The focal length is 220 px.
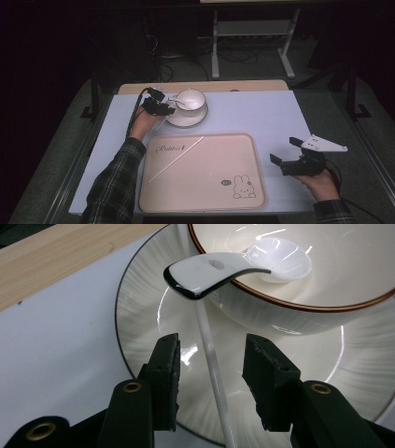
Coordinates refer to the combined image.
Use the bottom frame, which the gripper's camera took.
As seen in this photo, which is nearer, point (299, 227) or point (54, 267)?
point (299, 227)

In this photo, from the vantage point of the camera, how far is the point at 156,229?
0.234 m

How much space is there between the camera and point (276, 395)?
7.1 cm

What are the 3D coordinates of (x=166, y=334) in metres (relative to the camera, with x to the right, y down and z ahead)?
(-0.022, -0.001, 0.154)

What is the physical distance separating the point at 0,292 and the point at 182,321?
7.00 inches

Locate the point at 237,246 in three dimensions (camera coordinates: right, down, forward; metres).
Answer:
(0.026, -0.059, 0.145)

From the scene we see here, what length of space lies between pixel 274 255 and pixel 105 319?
13.1cm

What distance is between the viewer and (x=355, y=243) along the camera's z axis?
134mm

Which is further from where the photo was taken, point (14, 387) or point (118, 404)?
point (14, 387)

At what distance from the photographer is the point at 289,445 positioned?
0.109 metres

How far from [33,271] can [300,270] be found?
0.239m

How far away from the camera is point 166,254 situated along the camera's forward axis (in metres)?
0.167

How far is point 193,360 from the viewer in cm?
14.8

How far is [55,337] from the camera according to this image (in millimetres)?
158

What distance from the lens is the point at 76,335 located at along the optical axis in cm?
15.9

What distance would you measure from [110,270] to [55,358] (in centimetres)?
8.3

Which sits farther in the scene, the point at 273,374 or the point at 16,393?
the point at 16,393
